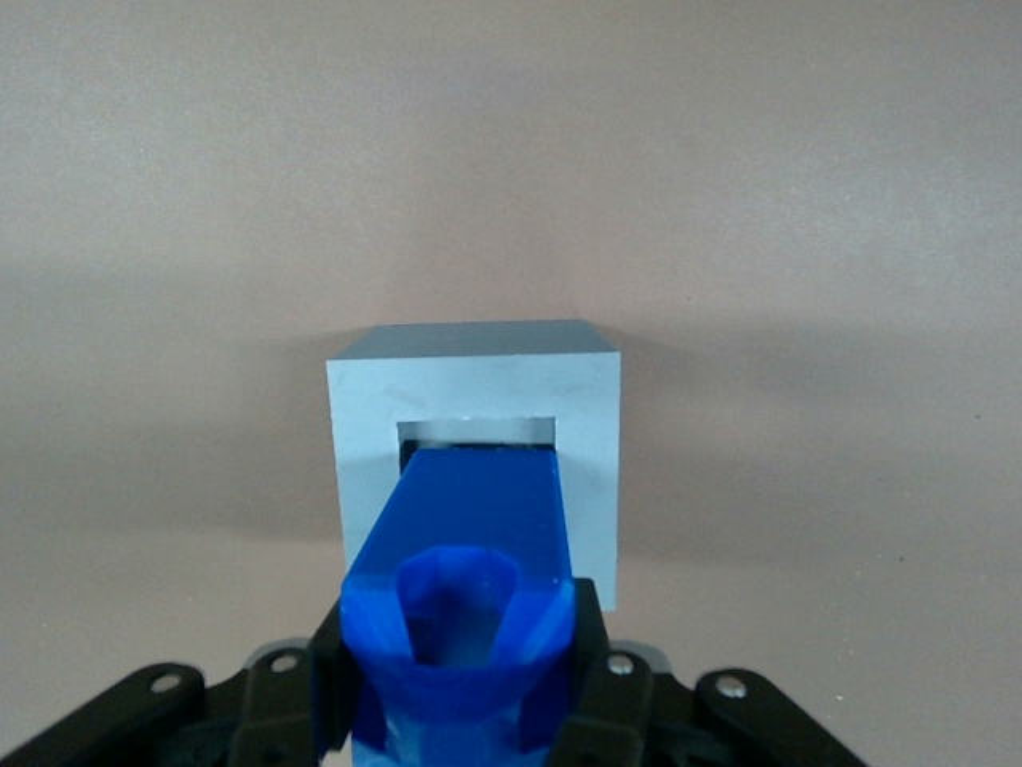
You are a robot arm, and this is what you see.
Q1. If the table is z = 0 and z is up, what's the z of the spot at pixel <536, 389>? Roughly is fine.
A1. Measured up from the table, the spot at pixel <536, 389> is at 8cm.

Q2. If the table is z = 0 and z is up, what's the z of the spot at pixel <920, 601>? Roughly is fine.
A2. The spot at pixel <920, 601> is 0cm above the table.

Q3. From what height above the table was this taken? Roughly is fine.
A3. The camera is 26cm above the table.

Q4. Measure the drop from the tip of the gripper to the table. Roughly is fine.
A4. The tool tip's height over the table is 12cm.

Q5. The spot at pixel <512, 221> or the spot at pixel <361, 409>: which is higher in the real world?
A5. The one that's higher is the spot at pixel <361, 409>.

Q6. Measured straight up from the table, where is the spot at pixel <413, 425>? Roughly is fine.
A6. Measured up from the table, the spot at pixel <413, 425> is at 8cm.

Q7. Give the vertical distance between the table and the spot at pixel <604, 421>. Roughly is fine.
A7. The spot at pixel <604, 421> is 8cm above the table.

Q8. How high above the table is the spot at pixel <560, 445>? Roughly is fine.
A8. Relative to the table, the height of the spot at pixel <560, 445> is 8cm.

